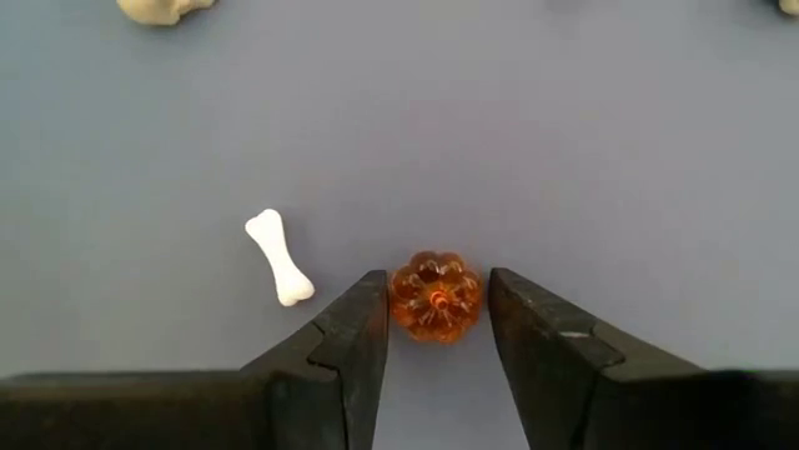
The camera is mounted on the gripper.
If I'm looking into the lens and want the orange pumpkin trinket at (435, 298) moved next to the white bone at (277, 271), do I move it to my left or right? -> Right.
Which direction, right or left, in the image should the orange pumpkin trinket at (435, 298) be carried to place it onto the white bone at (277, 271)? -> Left.
